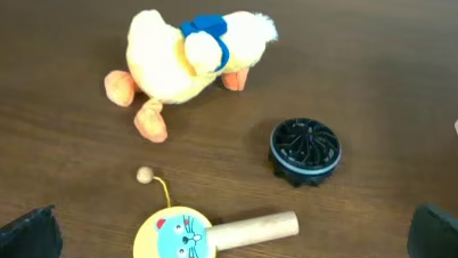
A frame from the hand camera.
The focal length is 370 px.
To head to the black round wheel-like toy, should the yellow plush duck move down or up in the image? down
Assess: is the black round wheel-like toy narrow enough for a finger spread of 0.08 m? yes
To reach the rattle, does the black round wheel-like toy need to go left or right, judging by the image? left
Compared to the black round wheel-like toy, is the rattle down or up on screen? down
